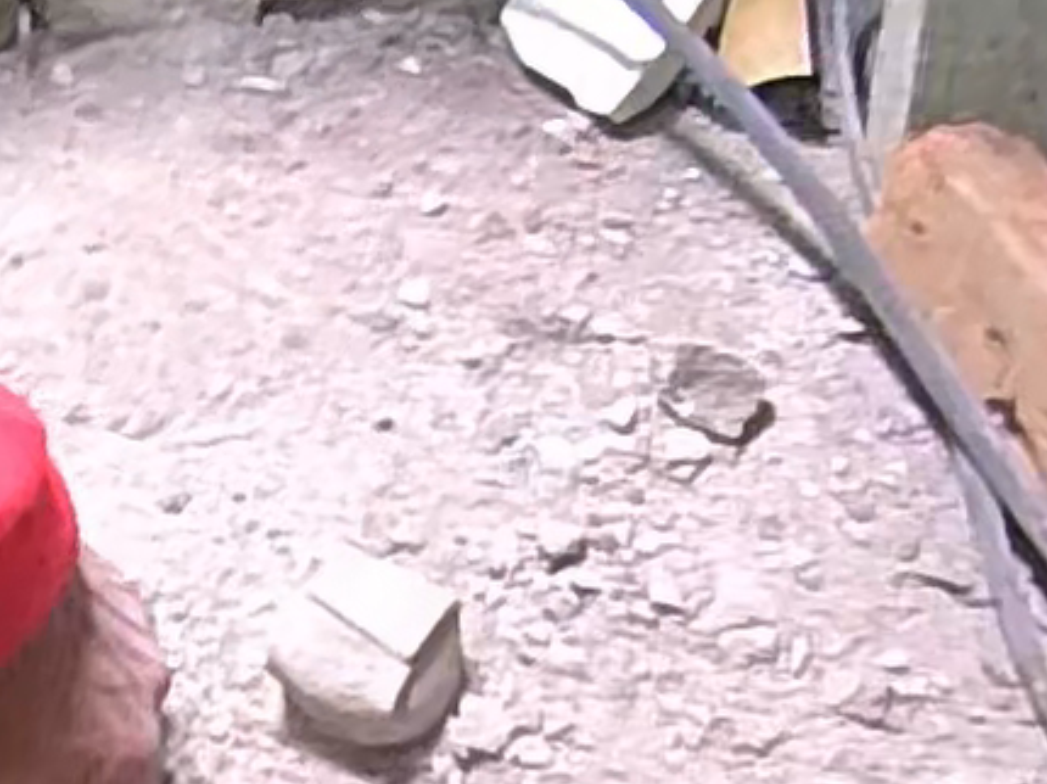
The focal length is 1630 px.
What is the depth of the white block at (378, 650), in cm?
53.0
